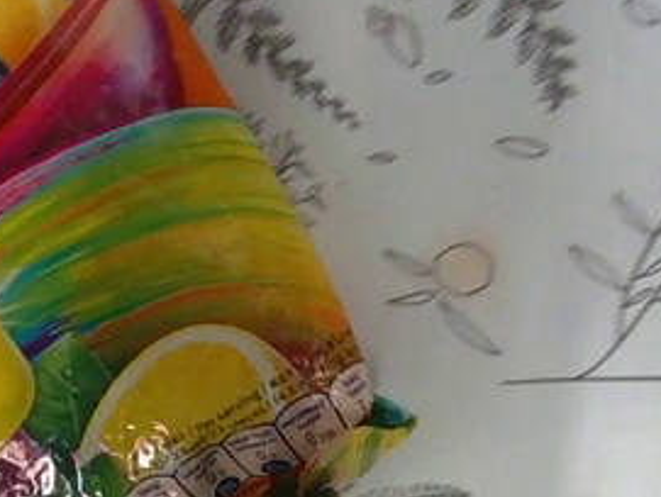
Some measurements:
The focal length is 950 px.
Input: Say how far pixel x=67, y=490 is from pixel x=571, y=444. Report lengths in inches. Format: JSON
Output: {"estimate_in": 3.0}
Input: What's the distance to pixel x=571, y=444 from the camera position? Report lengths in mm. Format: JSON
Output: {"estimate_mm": 143}
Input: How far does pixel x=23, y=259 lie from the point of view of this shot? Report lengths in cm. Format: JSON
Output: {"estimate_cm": 12.4}
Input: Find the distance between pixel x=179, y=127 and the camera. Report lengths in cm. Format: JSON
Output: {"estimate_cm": 12.8}
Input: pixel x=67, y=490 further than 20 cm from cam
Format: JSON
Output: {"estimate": false}
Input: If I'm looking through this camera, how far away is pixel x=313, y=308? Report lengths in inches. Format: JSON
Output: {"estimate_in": 5.3}
